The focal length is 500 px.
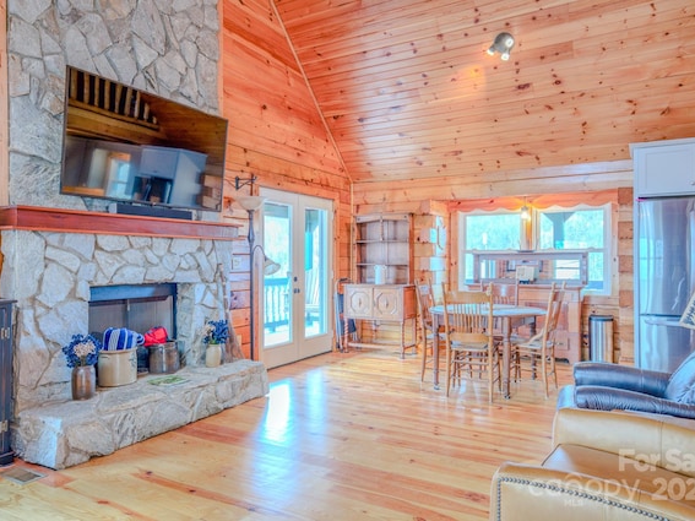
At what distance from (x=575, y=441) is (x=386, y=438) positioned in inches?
63.2

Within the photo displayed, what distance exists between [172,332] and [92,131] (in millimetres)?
1841

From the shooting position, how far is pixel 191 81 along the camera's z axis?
459cm

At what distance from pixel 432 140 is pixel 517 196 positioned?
1404 millimetres

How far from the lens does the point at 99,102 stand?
3618 millimetres

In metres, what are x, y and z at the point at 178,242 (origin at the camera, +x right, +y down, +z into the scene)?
(-1.45, -0.16, 4.31)

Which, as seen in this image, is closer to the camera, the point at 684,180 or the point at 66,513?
the point at 66,513

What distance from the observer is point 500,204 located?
704 centimetres

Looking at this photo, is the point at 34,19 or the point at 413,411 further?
the point at 413,411

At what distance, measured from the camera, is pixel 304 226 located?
248 inches

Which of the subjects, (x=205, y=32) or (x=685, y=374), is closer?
(x=685, y=374)

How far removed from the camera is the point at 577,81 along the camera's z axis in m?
4.94

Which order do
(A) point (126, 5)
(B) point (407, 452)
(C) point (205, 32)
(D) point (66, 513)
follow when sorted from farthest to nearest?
(C) point (205, 32), (A) point (126, 5), (B) point (407, 452), (D) point (66, 513)

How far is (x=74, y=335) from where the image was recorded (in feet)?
11.5

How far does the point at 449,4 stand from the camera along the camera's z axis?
4673 millimetres

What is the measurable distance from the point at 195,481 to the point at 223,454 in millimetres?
397

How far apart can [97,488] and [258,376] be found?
6.07 ft

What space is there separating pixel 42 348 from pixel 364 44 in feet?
13.6

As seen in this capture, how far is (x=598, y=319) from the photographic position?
5.83 metres

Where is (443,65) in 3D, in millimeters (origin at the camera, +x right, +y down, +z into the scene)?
(1007, -2049, 5239)

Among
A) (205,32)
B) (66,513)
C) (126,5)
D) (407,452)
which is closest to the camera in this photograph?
(66,513)

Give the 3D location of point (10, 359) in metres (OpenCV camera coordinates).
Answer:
(-2.09, 0.62, 3.13)

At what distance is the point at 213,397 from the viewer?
159 inches
